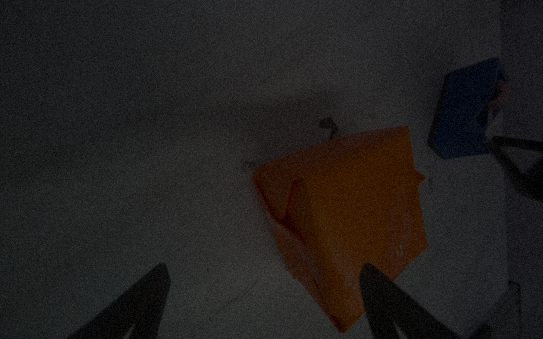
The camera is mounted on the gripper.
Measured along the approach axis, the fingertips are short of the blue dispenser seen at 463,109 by 26.2cm.
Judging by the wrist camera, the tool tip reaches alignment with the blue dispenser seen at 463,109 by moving up.
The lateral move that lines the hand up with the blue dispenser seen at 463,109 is 33.6cm right.
